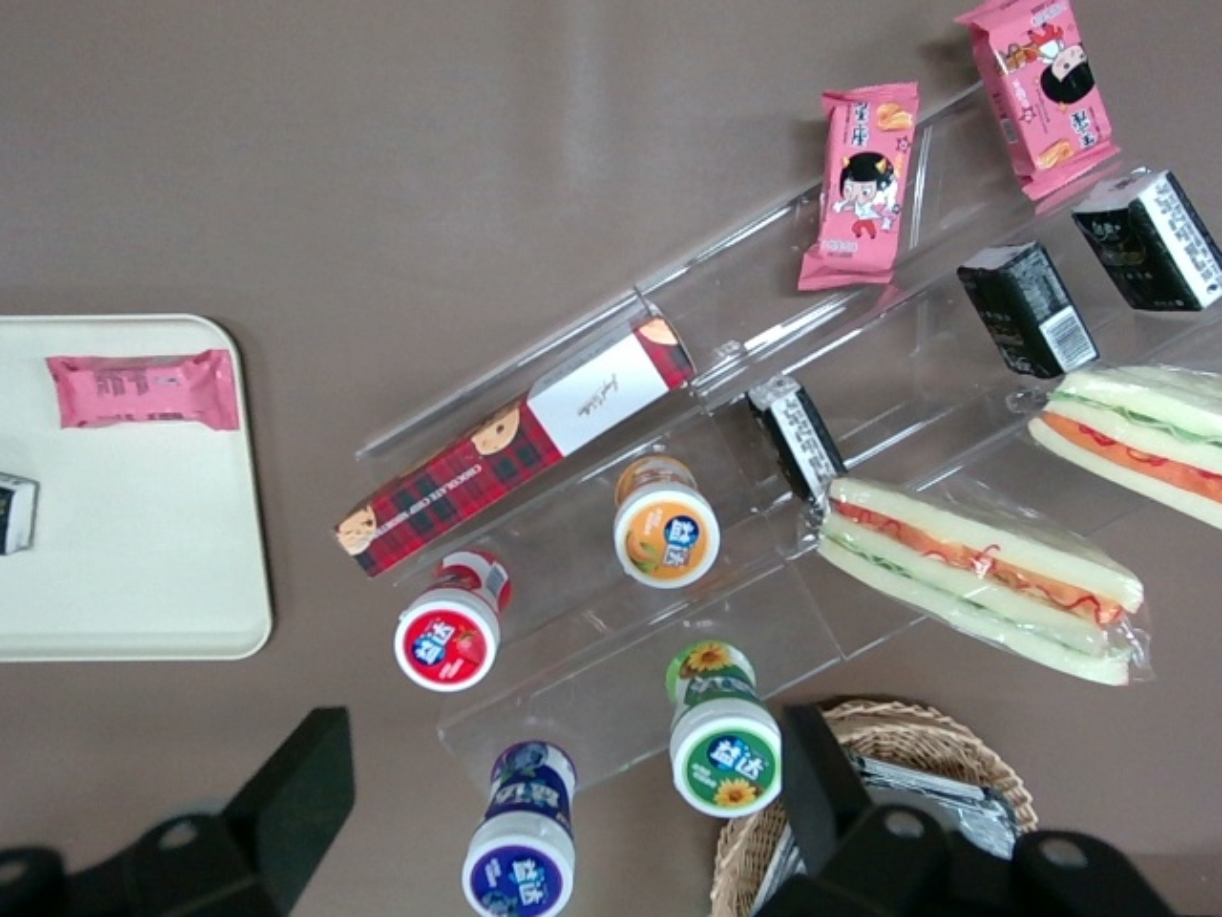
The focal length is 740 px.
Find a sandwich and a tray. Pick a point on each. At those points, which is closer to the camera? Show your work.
Sandwich: pixel (1028, 587), depth: about 32.8 cm
Tray: pixel (142, 568), depth: about 56.4 cm
Depths: 32.8 < 56.4
Closer: sandwich
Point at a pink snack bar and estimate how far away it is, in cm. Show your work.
Location: (871, 123)
Edge pixels: (846, 283), (872, 87)
Span in pixels = sqrt((872 - 846)^2 + (283 - 87)^2) = 198 px
Actual span: about 11.5 cm
Depth = focal length * actual span / span in pixels = 740 * 11.5 / 198 = 43.0 cm
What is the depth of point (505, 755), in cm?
42.9
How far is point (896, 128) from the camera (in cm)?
43.4
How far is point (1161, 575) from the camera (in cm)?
57.3
